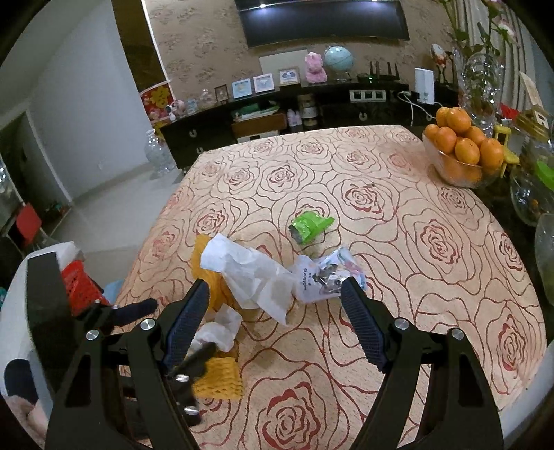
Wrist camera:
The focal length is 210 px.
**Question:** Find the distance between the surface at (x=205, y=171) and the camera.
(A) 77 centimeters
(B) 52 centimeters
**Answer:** B

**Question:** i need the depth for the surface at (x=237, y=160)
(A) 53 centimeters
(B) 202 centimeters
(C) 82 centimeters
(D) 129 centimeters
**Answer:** A

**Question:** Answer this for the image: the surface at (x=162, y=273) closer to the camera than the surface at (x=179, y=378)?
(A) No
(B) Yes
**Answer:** A

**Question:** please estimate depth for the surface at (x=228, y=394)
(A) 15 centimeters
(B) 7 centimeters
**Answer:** A

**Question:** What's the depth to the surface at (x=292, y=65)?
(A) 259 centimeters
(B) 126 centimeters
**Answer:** B

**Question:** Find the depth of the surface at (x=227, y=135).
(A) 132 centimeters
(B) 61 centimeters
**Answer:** A

